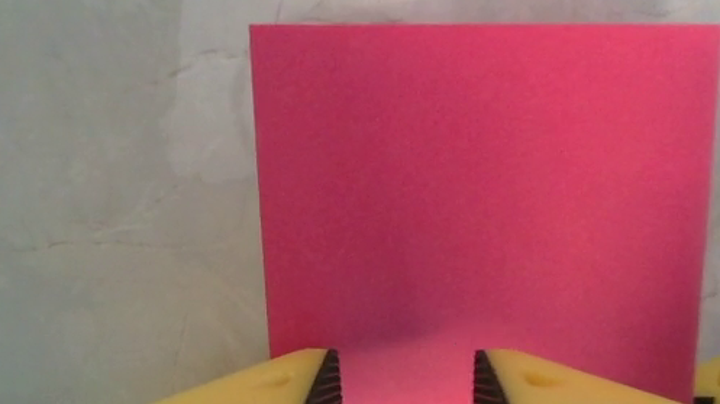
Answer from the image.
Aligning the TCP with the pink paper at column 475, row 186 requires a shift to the right.
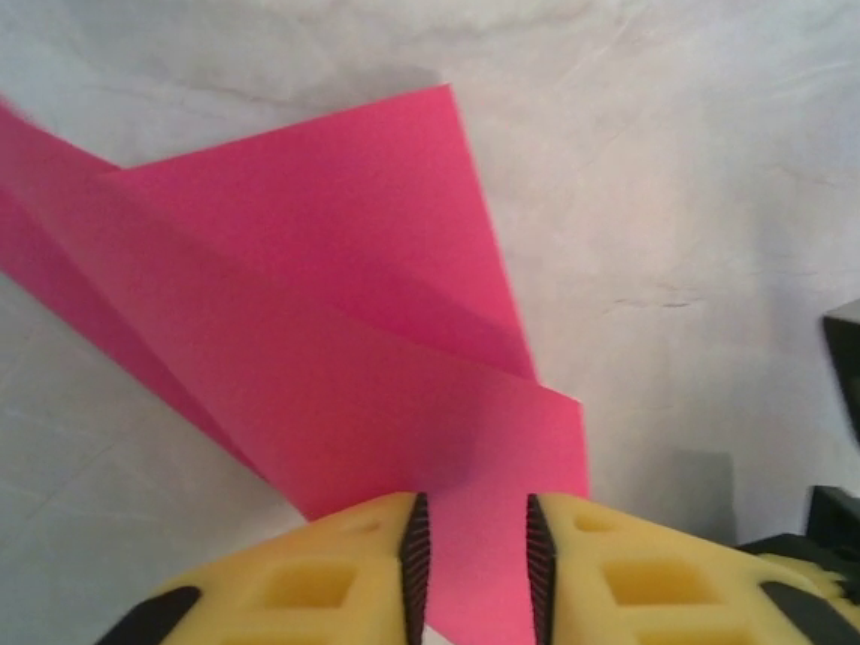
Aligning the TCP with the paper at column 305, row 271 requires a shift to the left.
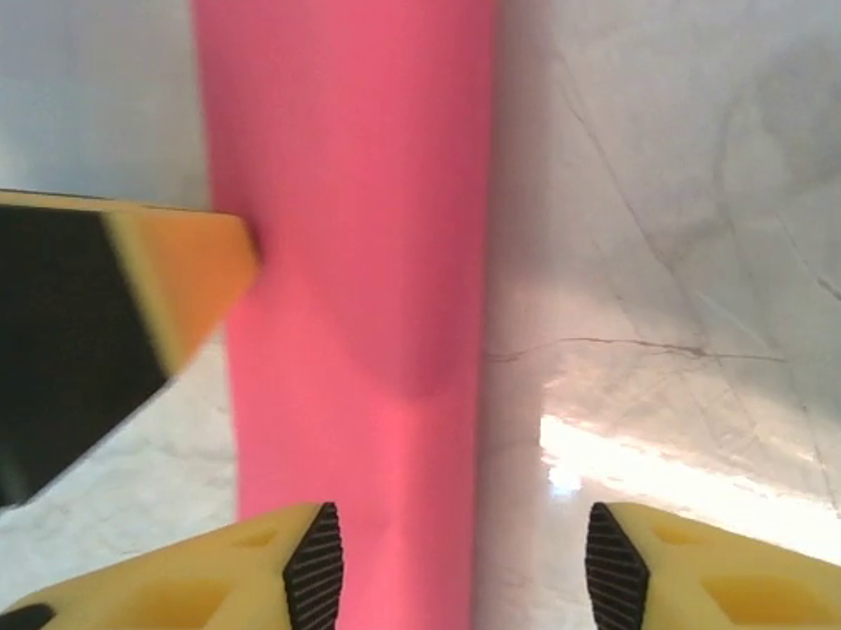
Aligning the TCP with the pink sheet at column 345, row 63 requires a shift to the left.
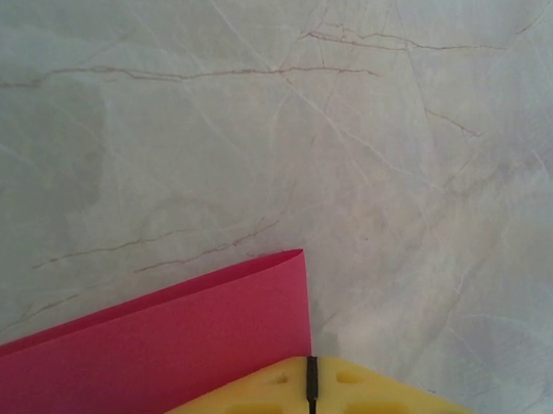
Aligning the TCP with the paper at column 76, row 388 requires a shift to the left.
